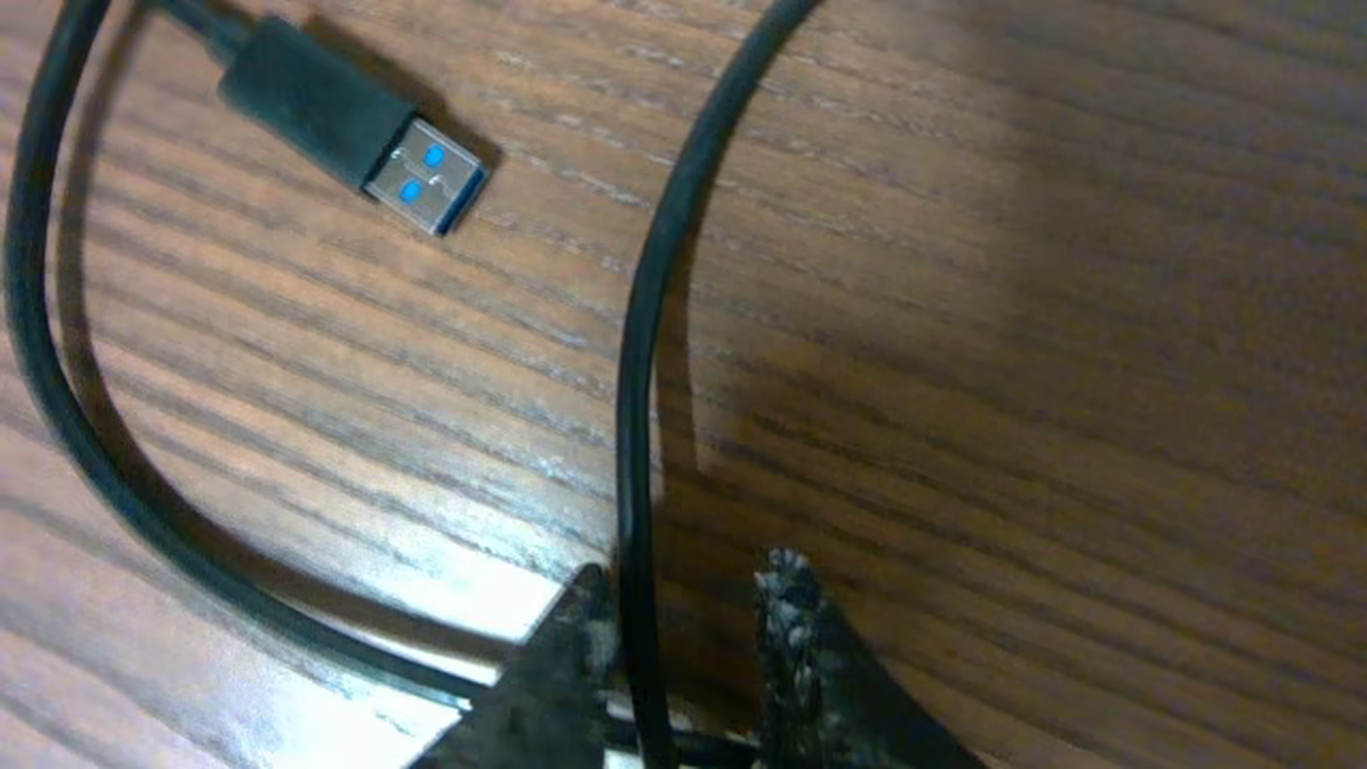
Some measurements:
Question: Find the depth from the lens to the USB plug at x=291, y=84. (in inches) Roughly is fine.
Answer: Approximately 4 inches.

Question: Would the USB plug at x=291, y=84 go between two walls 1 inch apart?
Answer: Yep.

